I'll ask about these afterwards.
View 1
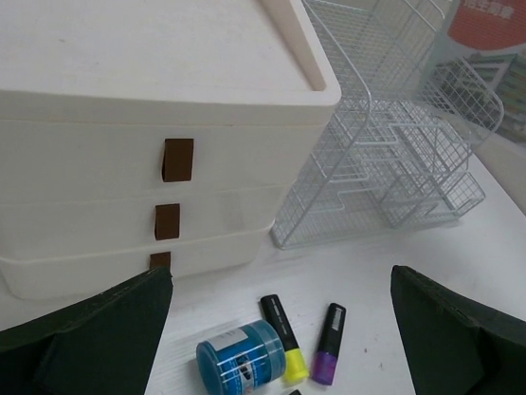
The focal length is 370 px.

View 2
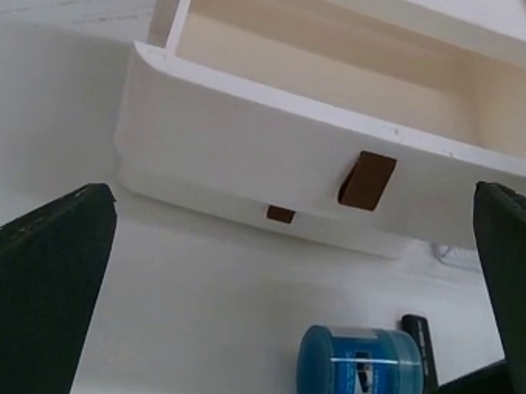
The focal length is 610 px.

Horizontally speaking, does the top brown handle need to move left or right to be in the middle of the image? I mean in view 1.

Right

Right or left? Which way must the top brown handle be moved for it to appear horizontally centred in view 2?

Left

